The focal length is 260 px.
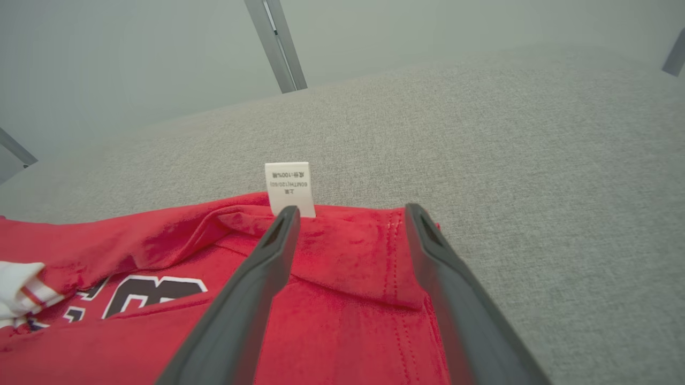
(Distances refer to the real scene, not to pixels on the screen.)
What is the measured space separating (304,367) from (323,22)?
2.248 ft

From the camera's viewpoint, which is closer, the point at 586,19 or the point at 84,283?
the point at 84,283

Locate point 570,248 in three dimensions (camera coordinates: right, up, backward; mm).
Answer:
(125, -31, -142)

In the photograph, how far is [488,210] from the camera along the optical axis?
167 mm

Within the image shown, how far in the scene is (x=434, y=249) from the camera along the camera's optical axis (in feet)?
0.272

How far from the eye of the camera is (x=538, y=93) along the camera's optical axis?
0.810ft

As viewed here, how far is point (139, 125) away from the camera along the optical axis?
80.3cm

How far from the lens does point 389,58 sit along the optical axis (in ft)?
2.171

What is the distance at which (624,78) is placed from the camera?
24.6 cm

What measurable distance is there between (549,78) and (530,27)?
483mm

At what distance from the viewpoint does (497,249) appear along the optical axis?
0.489ft

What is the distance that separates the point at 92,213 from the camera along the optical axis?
262mm

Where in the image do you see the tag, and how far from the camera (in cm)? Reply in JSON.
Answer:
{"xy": [289, 188], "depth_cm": 14.2}

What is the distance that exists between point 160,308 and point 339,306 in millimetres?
107

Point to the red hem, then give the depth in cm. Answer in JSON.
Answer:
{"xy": [353, 252], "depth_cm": 13.3}

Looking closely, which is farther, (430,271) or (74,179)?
(74,179)

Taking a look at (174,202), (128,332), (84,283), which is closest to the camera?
(128,332)

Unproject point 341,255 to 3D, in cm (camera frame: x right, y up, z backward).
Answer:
(0.0, -3.3, -13.6)

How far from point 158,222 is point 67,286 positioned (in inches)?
3.60
